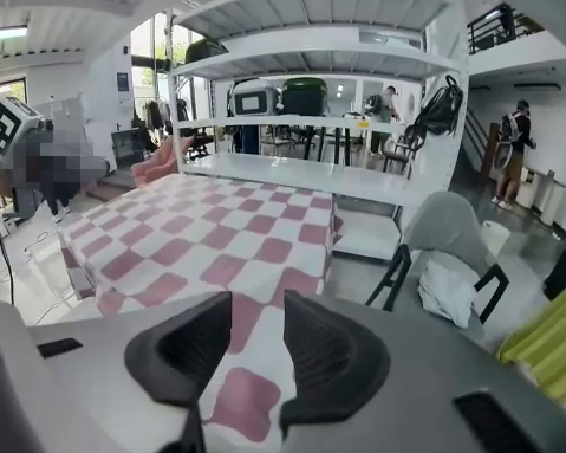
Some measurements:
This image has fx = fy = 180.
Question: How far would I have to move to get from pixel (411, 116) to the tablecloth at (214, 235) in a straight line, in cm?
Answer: about 456.2 cm

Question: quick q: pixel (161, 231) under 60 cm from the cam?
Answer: yes

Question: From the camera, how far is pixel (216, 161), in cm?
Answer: about 148.9 cm

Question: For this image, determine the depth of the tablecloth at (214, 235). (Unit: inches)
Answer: about 16.1 in

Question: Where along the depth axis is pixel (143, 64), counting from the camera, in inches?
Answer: about 100.9 in

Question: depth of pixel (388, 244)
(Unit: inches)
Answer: about 53.8 in

